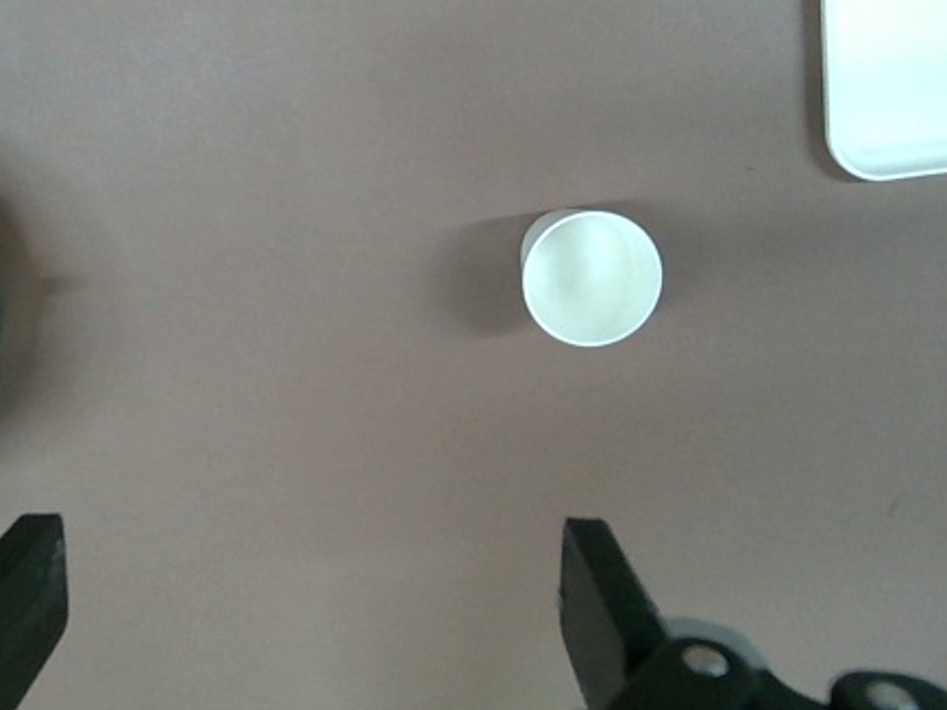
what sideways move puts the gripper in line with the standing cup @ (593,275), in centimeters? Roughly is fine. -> Right 14 centimeters
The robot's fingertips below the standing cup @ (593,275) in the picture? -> Yes
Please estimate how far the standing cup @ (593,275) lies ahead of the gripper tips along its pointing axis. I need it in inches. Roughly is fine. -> Around 13 inches
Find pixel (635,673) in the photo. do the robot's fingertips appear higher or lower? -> Higher
